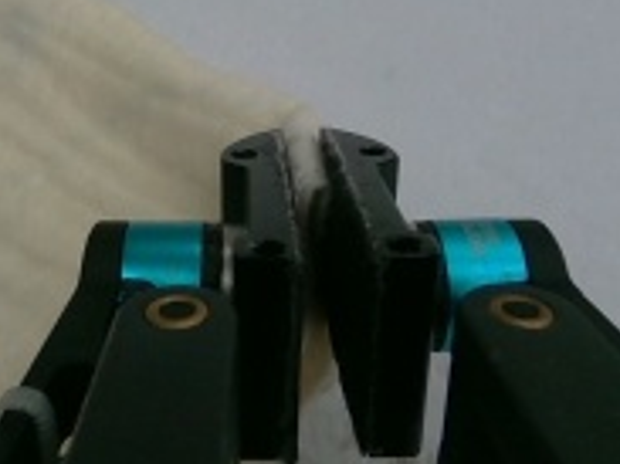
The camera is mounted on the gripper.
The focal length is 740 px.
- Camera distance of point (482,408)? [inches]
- Roughly 2.6 inches from the viewpoint.
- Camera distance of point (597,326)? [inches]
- Roughly 3.0 inches from the viewpoint.
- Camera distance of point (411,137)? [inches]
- Roughly 5.6 inches from the viewpoint.
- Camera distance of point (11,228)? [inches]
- Roughly 4.9 inches from the viewpoint.
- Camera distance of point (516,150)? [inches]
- Roughly 5.5 inches from the viewpoint.
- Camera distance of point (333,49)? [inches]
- Roughly 5.9 inches from the viewpoint.
